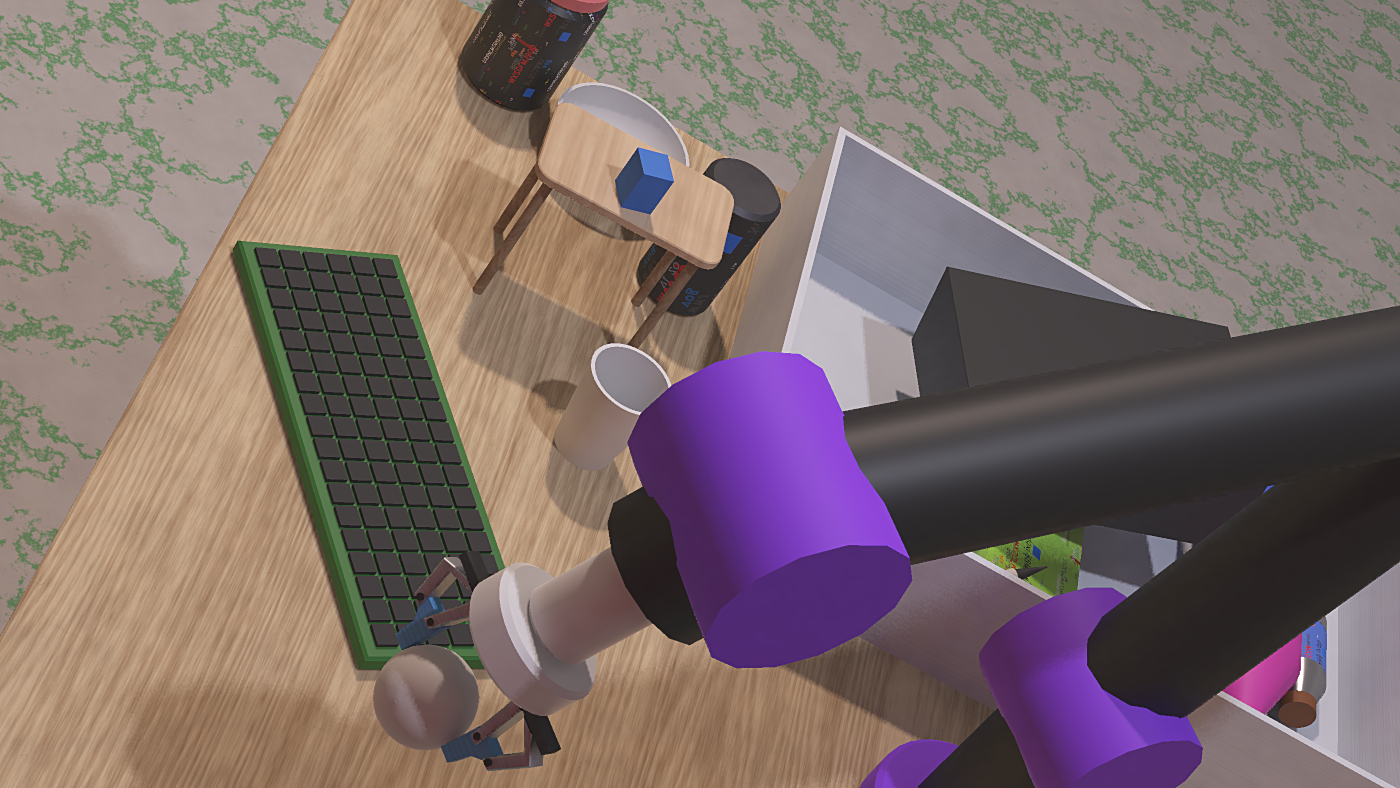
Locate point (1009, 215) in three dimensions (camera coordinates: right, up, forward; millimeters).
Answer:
(456, 263, 3931)

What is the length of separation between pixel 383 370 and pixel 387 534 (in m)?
0.149

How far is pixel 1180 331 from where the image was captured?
215.9 centimetres

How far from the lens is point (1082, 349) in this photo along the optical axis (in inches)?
82.72

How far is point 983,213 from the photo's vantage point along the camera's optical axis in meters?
2.208

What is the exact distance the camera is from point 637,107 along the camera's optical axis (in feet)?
7.260

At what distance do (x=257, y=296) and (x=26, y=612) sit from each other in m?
0.338

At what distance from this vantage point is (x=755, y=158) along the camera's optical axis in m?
3.703

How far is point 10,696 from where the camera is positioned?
1584mm

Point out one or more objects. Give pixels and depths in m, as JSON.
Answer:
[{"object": "cup", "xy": [608, 405], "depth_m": 1.898}, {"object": "ball", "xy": [426, 697], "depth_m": 1.408}]

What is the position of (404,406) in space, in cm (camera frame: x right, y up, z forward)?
(-20.8, -0.9, 187.9)

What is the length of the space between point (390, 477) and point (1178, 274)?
2434mm

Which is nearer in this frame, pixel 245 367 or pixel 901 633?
pixel 245 367

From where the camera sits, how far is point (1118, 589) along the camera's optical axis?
217.4 centimetres

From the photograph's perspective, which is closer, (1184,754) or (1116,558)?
(1184,754)

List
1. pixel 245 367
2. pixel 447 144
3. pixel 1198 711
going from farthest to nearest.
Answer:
pixel 447 144 > pixel 1198 711 > pixel 245 367

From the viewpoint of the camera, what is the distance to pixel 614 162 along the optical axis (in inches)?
77.93

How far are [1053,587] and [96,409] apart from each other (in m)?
1.192
